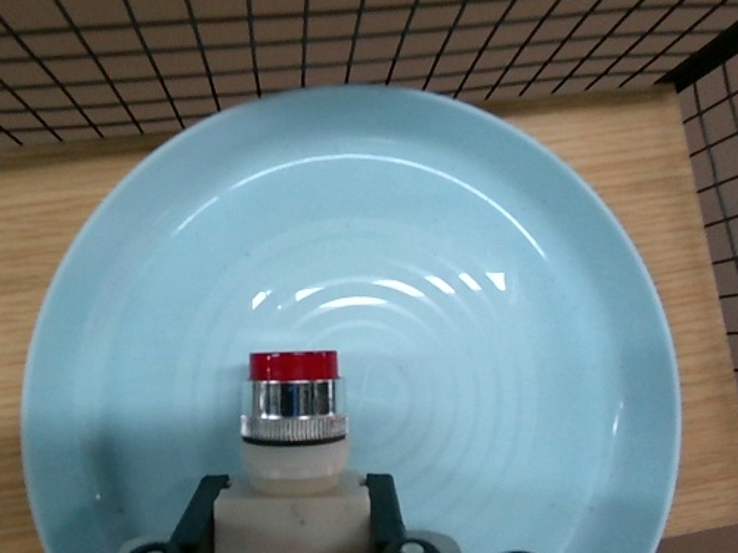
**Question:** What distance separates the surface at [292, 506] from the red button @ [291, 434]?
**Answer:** It comes to 1.6 centimetres.

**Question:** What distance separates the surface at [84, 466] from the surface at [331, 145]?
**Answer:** It comes to 11.6 centimetres.

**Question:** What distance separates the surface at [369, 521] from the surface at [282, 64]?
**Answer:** It comes to 12.0 centimetres.

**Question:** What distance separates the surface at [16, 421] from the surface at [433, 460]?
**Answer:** It comes to 12.6 centimetres.

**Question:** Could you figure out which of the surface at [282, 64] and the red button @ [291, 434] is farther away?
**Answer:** I think the surface at [282, 64].

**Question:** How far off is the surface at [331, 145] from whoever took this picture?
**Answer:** It's 17.6 centimetres away.

